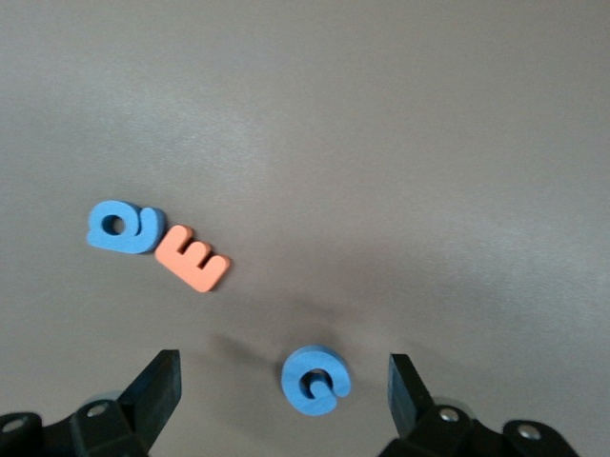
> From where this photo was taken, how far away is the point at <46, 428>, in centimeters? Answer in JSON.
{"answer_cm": 10.4}
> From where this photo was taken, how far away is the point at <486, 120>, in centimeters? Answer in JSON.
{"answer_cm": 17.3}
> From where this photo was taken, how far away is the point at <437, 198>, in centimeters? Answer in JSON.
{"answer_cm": 17.6}
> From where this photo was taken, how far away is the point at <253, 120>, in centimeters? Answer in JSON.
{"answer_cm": 17.6}
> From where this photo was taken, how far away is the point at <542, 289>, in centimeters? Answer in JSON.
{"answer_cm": 17.8}
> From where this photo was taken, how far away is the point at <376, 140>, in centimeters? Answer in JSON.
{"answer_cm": 17.5}
